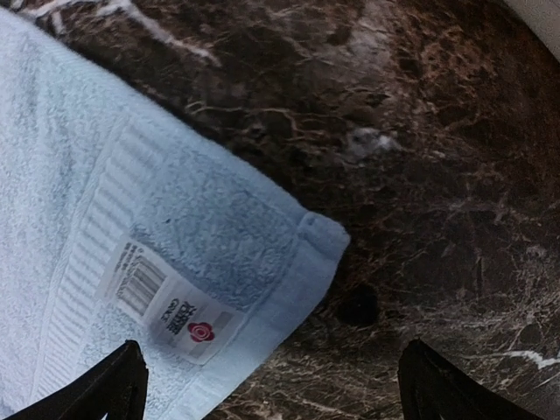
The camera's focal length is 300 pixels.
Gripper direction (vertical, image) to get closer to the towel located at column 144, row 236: up.
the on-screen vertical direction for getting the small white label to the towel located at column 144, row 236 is up
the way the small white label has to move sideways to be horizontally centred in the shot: right.
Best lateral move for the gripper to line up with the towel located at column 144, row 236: left.
